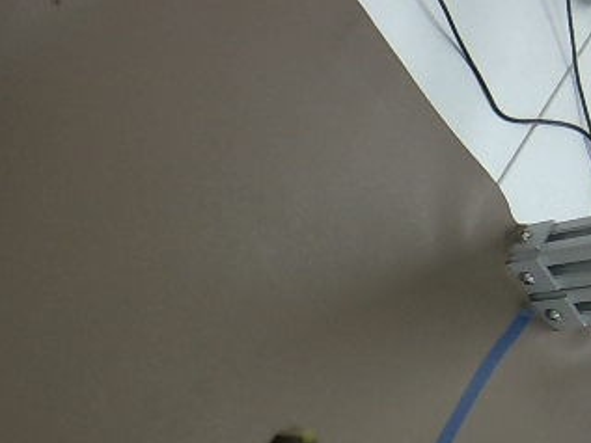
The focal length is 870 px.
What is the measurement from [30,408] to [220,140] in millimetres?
160

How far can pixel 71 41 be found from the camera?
0.39m

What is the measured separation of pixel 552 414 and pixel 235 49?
0.999ft

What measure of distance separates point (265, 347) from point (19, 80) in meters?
0.17

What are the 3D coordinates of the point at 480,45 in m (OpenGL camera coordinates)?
(0.150, 0.142, -0.735)

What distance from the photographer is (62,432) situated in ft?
1.16

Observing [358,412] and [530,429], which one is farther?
[530,429]

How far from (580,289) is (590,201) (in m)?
0.29

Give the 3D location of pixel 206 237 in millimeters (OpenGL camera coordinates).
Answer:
(-43, -8, -415)

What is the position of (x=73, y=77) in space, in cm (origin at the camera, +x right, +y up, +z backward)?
(-9.8, 6.4, -38.8)

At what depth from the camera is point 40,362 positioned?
0.35m

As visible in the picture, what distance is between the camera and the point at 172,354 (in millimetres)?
393

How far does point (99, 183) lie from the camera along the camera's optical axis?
38.6 cm

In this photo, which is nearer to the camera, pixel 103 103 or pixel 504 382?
pixel 103 103

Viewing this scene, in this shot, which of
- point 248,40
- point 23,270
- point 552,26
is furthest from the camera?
point 552,26

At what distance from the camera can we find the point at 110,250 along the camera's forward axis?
38.4 cm

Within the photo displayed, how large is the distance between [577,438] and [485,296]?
0.12 meters

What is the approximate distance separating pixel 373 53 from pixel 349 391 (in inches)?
7.56

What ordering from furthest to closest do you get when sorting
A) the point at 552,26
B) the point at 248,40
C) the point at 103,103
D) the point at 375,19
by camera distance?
the point at 552,26 > the point at 375,19 > the point at 248,40 > the point at 103,103

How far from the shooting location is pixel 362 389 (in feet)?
1.50

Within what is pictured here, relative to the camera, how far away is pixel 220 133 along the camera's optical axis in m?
0.43

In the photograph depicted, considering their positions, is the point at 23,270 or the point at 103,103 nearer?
the point at 23,270

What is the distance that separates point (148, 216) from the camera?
0.40 m
